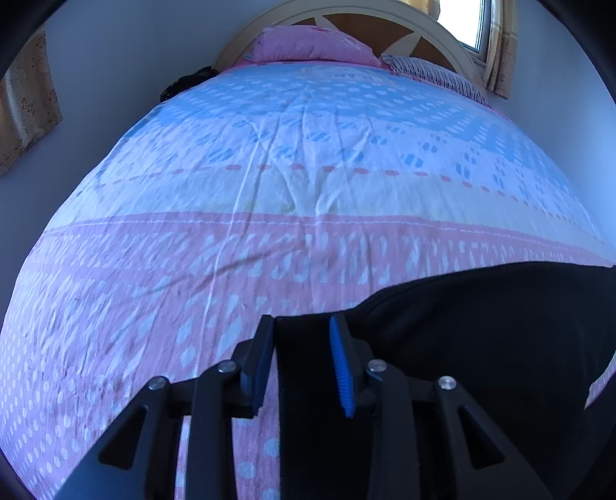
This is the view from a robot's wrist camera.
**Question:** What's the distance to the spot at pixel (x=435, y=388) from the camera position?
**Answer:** about 6.1 cm

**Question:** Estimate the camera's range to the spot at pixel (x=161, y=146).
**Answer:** about 25.2 cm

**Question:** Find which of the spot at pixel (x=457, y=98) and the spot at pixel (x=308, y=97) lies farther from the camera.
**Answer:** the spot at pixel (x=457, y=98)

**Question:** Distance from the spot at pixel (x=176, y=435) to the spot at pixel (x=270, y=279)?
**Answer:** about 10.0 cm

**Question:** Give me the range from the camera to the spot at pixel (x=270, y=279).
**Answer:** about 13.8 cm

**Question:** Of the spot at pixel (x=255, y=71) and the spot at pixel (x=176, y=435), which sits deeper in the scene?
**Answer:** the spot at pixel (x=255, y=71)

